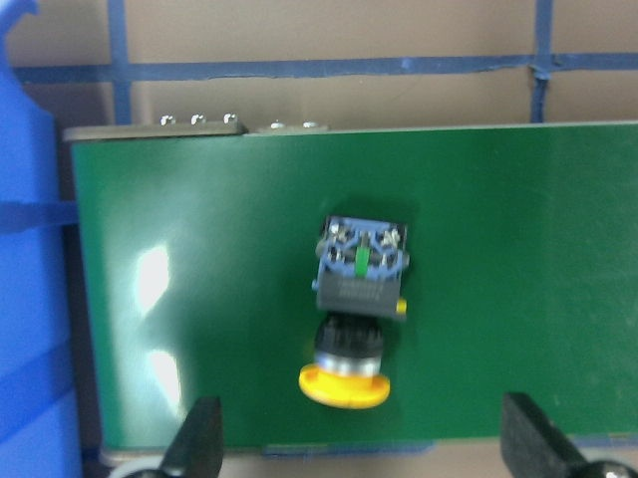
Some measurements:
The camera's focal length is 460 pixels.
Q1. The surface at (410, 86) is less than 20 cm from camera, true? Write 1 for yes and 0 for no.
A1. 0

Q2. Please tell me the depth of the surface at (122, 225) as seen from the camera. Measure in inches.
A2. 8 in.

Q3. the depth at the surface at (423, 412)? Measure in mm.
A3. Roughly 217 mm from the viewpoint.

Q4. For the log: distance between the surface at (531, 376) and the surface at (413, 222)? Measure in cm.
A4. 9 cm or so.

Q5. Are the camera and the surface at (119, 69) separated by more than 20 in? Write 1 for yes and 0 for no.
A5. 0

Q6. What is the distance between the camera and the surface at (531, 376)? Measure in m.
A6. Maybe 0.22 m.

